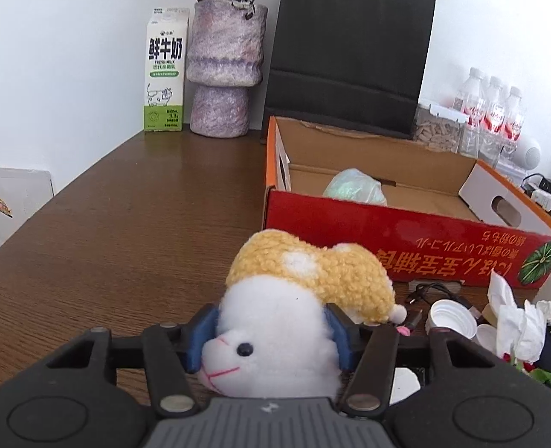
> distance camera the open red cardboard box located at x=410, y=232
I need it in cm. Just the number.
22.2
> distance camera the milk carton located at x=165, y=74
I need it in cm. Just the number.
49.3
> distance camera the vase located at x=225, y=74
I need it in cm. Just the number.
46.6
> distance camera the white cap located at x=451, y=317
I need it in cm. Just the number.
20.1
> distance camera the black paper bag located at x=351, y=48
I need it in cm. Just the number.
45.0
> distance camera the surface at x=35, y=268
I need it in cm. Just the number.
20.8
